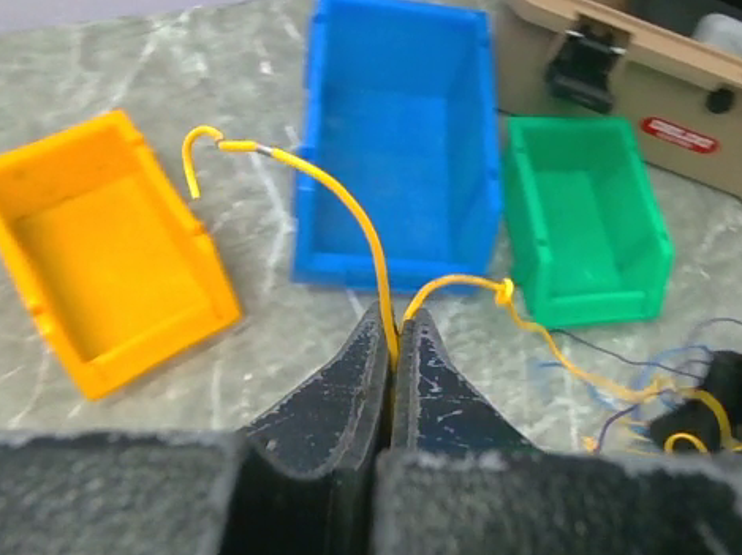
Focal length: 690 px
Prompt: As the frame is displayed, does the orange bin at pixel (97, 252) sit down or up from the blue bin at pixel (397, 139)?
Response: down

Prompt: In the wrist camera image, does the orange bin at pixel (97, 252) need to be moved right or left to be at the blue bin at pixel (397, 139)?
Response: right

